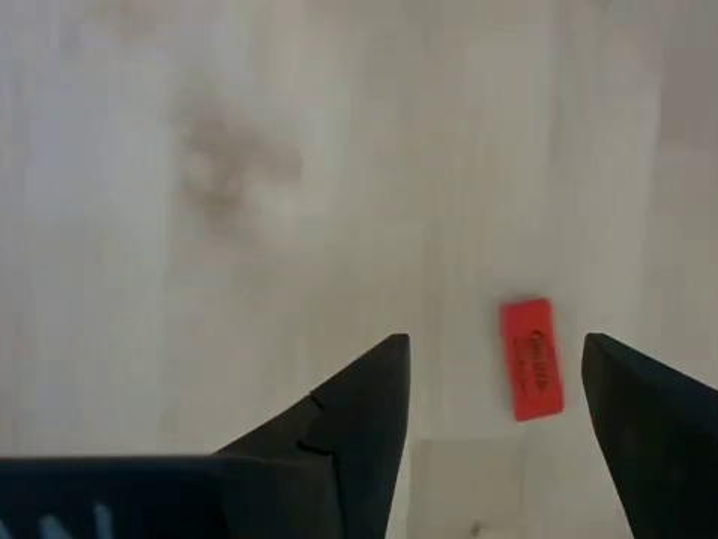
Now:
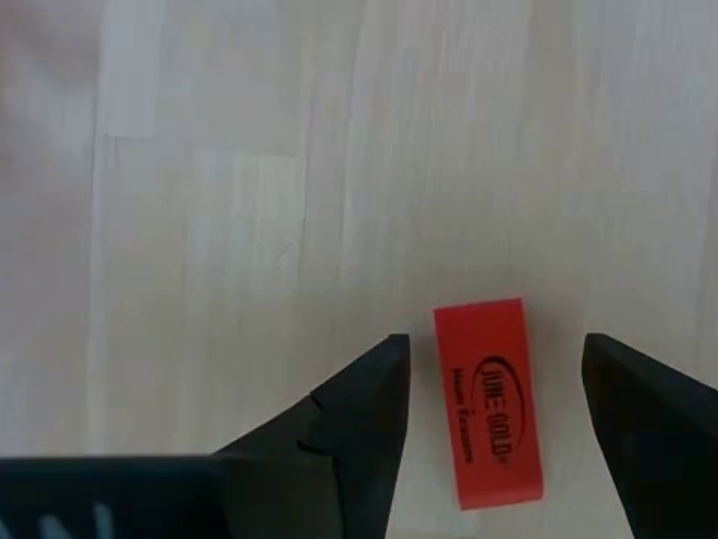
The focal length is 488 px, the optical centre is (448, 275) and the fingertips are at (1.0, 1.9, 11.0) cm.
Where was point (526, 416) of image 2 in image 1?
[554, 364]
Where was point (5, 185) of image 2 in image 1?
[247, 245]
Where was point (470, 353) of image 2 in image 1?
[522, 328]
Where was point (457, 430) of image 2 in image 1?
[515, 373]
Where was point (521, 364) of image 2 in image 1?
[550, 334]
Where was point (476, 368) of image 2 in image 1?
[526, 337]
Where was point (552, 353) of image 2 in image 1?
[566, 328]
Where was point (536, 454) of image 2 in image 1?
[560, 386]
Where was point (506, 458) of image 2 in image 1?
[544, 389]
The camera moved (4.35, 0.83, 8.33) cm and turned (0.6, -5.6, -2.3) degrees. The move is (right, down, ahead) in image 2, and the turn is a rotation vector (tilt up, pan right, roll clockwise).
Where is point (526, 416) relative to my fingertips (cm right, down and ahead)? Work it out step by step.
In image 1: (554, 364)
Lens distortion: small
Corrected for the turn = (554, 364) rotated by (-0.6, 5.6, 2.3) degrees = (602, 377)
Parallax in x = 602 - 526 = 76 px
Pixels from centre = 602 - 448 = 154 px
Depth = (focal length * move right - pixels from centre * move ahead) / parallax = (488 * 4.35 - 154 * 8.33) / 76 = (2122.8 - 1282.82) / 76 = 839.98 / 76 = 11.1 cm
Right of the camera = (x - centre x) * depth / focal length = (526 - 448) * 11.1 / 488 = 1.8 cm
Down from the camera = (y - centre y) * depth / focal length = (416 - 275) * 11.1 / 488 = 3.2 cm
Offset = (right, down, depth) - fingertips = (1.8, 3.2, 11.1) - (1.0, 1.9, 11.0) = (0.8, 1.3, 0.1) cm
Would closing now pinch that exact spot? maybe
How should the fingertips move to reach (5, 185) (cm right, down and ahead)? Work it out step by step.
In image 1: (247, 245)
Lens distortion: small
Corrected for the turn = (247, 245) rotated by (-0.6, 5.6, 2.3) degrees = (302, 244)
Parallax in x = 302 - 5 = 297 px
Pixels from centre = 302 - 448 = -146 px
Depth = (focal length * move right - pixels from centre * move ahead) / parallax = (488 * 4.35 - (-146) * 8.33) / 297 = (2122.8 - (-1216.18)) / 297 = 3338.98 / 297 = 11.2 cm
Right of the camera = (x - centre x) * depth / focal length = (5 - 448) * 11.2 / 488 = -10.2 cm
Down from the camera = (y - centre y) * depth / focal length = (185 - 275) * 11.2 / 488 = -2.1 cm
Offset = (right, down, depth) - fingertips = (-10.2, -2.1, 11.2) - (1.0, 1.9, 11.0) = (-11.2, -4.0, 0.2) cm
Would closing now pinch that exact spot? no
